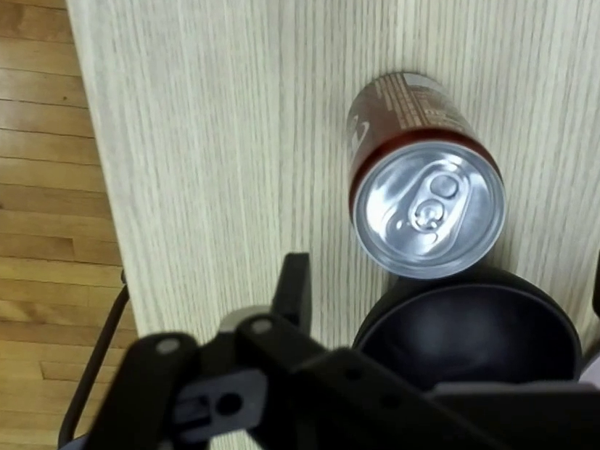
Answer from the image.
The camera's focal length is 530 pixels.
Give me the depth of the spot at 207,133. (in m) Measured from the camera, the spot at 207,133 is 0.29 m away.
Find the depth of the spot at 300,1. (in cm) The distance from the camera to the spot at 300,1 is 25 cm.
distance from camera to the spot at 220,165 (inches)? The distance from the camera to the spot at 220,165 is 12 in.
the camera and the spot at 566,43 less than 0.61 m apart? yes
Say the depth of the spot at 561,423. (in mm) The range from the camera to the spot at 561,423 is 83 mm.
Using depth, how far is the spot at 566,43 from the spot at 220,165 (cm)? In the real scene, the spot at 566,43 and the spot at 220,165 are separated by 19 cm, point to point.
